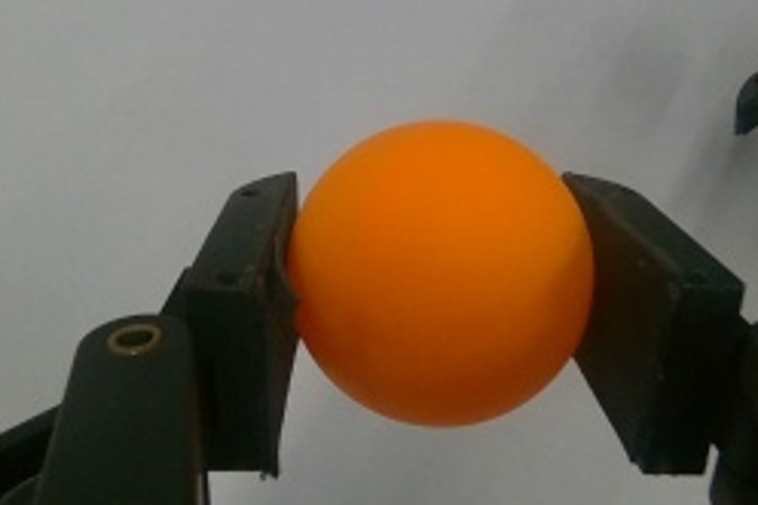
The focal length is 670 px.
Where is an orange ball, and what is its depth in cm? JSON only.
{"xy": [438, 249], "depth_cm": 8.3}
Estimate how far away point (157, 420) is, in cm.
6.1
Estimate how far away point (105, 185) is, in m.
0.203
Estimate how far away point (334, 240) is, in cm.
8.8
